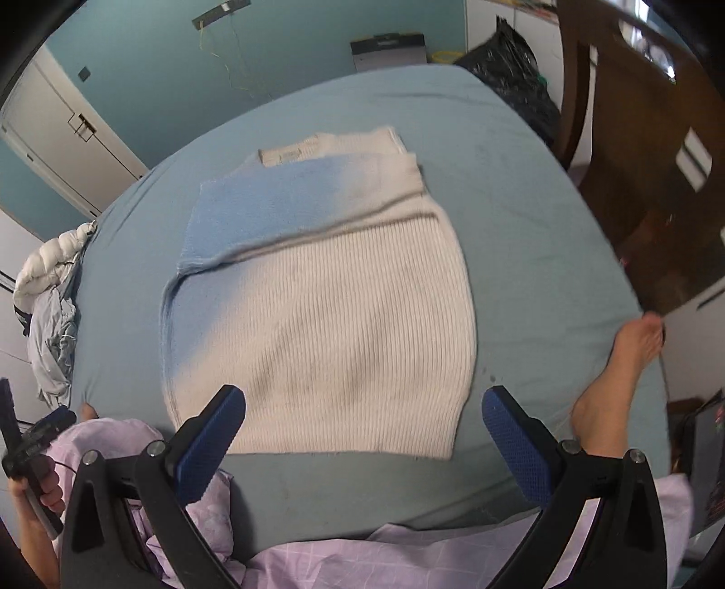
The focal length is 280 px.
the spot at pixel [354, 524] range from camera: 248 millimeters.
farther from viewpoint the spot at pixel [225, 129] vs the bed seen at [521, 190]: The spot at pixel [225, 129].
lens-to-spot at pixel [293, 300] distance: 366 millimeters.
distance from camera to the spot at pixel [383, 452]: 274 millimeters.
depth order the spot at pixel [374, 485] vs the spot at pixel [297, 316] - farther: The spot at pixel [297, 316].
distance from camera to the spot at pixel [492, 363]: 280 millimeters.
